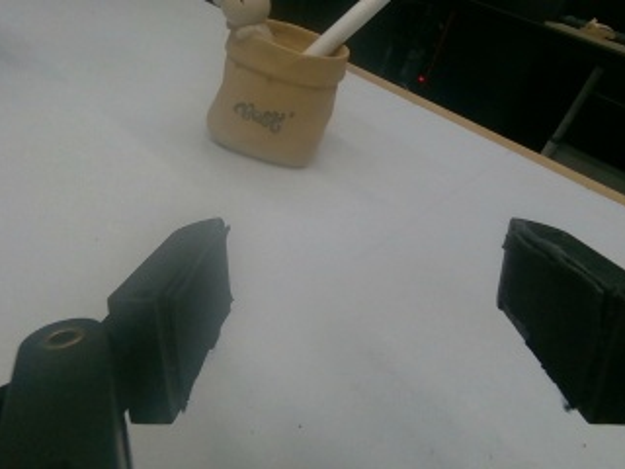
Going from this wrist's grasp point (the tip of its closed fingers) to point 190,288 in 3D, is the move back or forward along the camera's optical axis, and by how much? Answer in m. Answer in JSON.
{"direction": "back", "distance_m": 0.035}

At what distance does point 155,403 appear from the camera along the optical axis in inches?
2.83

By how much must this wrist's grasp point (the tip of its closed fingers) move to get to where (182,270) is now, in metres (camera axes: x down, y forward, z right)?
(0.000, -0.036, -0.037)

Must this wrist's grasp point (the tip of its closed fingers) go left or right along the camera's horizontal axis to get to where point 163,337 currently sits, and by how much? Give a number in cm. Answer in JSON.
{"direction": "left", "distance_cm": 3.8}

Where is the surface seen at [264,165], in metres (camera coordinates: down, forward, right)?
(-0.047, 0.290, -0.032)

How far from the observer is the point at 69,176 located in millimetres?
232

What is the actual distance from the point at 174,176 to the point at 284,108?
79mm

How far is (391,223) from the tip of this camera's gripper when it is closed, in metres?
0.16

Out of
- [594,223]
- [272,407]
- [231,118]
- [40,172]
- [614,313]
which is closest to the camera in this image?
[614,313]

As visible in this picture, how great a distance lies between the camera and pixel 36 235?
0.19 metres

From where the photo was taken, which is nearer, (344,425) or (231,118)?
(344,425)

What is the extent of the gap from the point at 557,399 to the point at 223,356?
5.76 inches

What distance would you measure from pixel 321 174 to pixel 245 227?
0.09 metres

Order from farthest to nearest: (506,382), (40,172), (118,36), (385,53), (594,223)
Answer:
(385,53)
(118,36)
(594,223)
(40,172)
(506,382)

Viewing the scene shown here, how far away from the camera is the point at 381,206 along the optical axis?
0.28 m

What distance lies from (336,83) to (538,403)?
210 millimetres

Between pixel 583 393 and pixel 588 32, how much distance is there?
135.2 centimetres

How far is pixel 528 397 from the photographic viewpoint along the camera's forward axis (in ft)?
0.59

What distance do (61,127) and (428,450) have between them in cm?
27.1

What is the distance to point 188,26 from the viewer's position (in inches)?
19.81

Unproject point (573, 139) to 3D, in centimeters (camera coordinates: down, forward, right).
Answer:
(-34.0, 147.2, 93.5)

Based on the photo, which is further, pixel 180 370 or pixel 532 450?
pixel 532 450

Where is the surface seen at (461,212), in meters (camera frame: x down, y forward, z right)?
(-0.016, 0.300, 0.107)

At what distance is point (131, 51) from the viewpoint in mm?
397

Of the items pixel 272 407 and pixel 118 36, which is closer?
pixel 272 407

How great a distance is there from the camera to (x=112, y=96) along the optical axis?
1.038 ft

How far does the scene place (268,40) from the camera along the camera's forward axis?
0.25 meters
